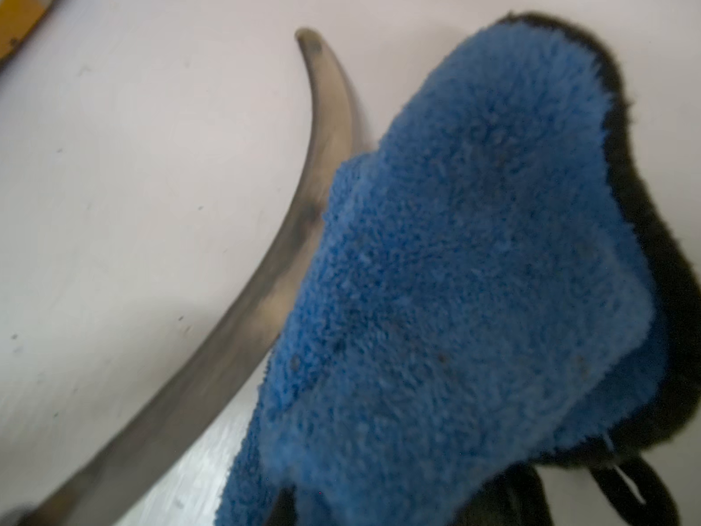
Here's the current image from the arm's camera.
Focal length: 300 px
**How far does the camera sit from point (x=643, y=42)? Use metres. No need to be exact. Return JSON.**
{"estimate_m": 0.13}

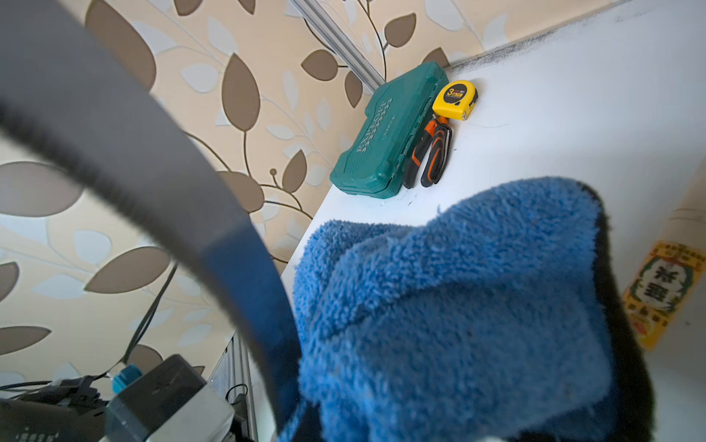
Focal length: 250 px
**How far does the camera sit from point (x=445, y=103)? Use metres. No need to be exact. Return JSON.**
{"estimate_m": 0.38}

